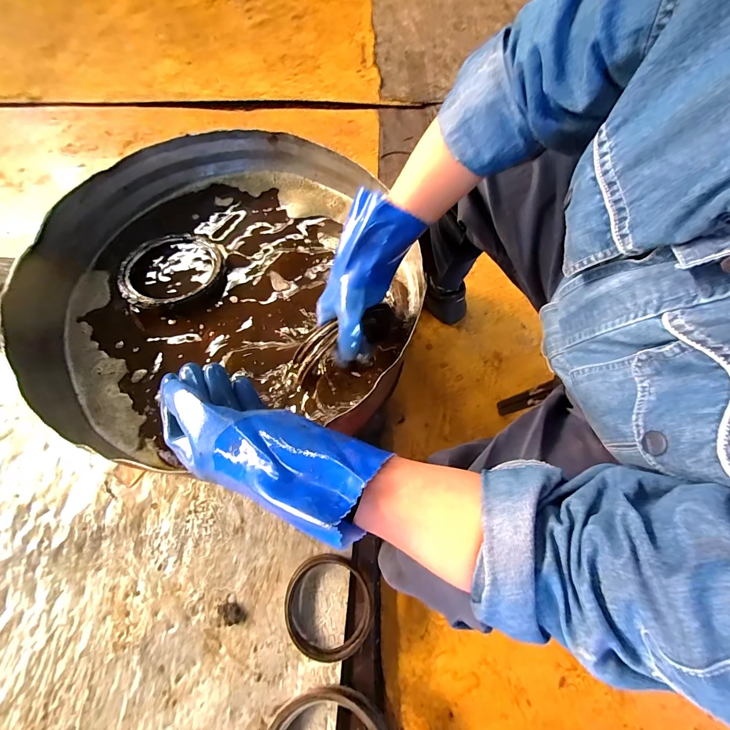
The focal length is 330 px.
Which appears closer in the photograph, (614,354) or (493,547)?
(493,547)

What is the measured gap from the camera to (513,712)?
59.1cm

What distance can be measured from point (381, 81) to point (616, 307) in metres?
1.14

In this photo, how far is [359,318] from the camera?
434mm

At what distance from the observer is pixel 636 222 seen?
22.0cm

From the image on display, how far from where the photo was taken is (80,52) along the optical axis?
1.05 m

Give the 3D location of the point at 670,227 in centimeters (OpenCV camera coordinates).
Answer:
(17.8, -8.0, 19.4)

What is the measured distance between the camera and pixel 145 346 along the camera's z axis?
1.686ft

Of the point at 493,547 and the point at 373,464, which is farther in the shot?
the point at 373,464

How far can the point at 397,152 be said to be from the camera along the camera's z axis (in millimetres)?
983

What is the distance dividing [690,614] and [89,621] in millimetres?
967

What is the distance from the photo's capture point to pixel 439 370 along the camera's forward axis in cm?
79.4

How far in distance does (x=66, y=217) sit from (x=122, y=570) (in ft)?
2.22

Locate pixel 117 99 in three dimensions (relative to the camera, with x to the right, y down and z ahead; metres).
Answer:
(-0.767, -0.824, 1.035)

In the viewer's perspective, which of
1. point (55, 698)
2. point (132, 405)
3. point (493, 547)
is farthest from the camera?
point (55, 698)

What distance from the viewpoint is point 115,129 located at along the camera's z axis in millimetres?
1024

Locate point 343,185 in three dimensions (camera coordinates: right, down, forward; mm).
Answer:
(-37, -309, 575)

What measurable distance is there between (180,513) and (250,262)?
537 mm

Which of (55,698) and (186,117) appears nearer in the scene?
(55,698)

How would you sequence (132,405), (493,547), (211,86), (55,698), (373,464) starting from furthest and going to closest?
(211,86) → (55,698) → (132,405) → (373,464) → (493,547)

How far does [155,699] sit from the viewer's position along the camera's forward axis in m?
0.62

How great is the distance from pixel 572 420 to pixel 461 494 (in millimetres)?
257

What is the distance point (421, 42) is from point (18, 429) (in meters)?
1.56
